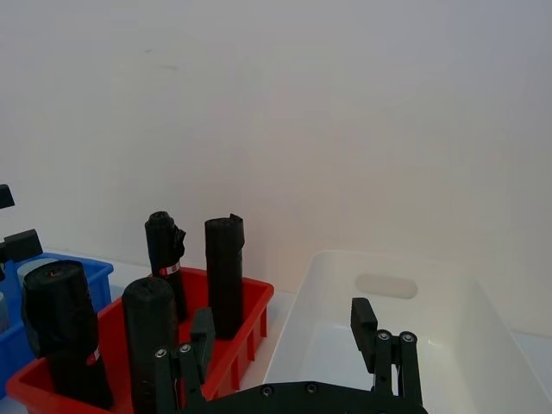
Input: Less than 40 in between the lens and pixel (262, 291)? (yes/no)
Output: yes
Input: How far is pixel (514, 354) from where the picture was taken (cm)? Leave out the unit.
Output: 29.1
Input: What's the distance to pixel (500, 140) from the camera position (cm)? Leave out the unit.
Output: 41.6
